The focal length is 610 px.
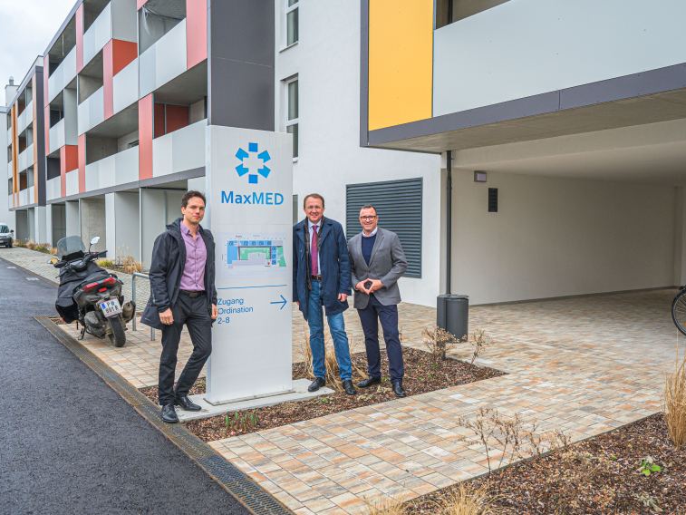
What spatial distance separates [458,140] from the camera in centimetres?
950

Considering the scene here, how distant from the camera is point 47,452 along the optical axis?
439 cm

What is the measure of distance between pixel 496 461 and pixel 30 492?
293 centimetres

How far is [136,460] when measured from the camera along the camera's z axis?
424 centimetres

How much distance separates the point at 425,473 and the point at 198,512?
1.41 m

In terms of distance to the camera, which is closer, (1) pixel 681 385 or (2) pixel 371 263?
(1) pixel 681 385

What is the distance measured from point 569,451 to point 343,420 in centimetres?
183

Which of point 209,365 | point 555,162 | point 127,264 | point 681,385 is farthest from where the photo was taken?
point 127,264

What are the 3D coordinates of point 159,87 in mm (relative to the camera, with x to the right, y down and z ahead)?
(-5411, -5032, 18271)

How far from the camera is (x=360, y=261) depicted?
5.84 m

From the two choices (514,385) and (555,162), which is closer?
(514,385)

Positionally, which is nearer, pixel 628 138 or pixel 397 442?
pixel 397 442

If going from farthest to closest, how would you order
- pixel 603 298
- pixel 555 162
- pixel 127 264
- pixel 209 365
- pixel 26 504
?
pixel 127 264 > pixel 603 298 > pixel 555 162 > pixel 209 365 > pixel 26 504

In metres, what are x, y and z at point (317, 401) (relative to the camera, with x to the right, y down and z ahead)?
(-0.23, 1.32, 5.64)

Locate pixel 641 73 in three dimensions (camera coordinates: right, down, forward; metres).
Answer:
(3.01, -1.85, 6.07)

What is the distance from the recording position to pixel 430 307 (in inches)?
473

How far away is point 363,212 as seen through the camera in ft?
18.9

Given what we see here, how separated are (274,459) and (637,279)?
13.9 meters

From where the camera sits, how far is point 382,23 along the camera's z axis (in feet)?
31.9

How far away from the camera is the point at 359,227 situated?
13706 millimetres

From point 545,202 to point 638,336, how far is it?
4.84 m

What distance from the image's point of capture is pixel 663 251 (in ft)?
53.4

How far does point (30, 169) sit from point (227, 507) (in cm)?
4410
